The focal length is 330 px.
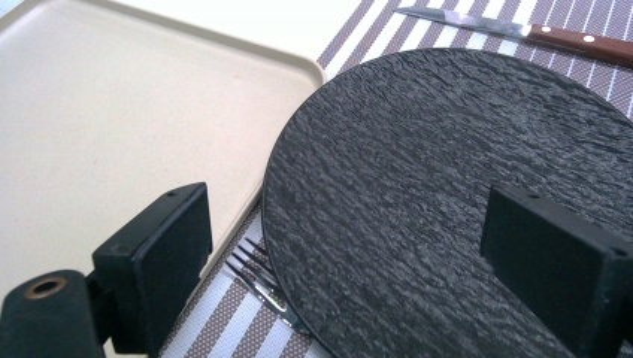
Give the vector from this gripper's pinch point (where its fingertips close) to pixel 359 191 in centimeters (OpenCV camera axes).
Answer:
(1.6, 0.1, 7.7)

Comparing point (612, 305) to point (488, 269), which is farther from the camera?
point (488, 269)

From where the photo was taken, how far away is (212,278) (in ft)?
0.633

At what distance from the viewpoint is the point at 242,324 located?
0.179 meters

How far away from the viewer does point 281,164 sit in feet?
0.644

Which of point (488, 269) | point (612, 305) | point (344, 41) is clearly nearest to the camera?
point (612, 305)

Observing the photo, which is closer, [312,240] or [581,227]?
[581,227]

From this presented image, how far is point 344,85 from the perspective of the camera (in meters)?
0.220

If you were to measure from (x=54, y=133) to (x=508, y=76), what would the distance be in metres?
0.348

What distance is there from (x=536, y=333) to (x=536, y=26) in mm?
216

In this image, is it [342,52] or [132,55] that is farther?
[132,55]

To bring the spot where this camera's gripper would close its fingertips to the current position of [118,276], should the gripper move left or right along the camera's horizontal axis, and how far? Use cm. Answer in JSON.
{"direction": "left", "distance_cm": 4.6}

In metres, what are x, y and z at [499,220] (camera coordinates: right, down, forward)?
(0.050, 0.011, 0.088)

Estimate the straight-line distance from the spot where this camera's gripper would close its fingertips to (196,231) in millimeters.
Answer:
49

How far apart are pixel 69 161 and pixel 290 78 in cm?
18.4

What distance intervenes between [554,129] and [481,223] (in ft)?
0.246

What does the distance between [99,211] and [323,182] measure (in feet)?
0.528

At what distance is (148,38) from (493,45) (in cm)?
30.7

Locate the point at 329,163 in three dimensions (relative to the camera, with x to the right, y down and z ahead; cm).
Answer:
(0.8, -0.9, 19.9)

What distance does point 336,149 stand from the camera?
7.99 inches

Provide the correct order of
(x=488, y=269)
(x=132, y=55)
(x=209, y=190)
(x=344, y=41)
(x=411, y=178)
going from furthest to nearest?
(x=132, y=55)
(x=344, y=41)
(x=209, y=190)
(x=411, y=178)
(x=488, y=269)

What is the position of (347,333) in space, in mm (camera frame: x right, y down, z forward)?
(14, 72, 150)

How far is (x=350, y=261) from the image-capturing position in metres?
0.170

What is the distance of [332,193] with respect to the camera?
0.189 metres

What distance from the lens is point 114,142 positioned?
0.254 meters

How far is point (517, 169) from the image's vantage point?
184mm

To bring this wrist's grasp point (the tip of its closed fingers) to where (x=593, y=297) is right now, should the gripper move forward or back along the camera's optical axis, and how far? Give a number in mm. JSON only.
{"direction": "back", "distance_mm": 50}
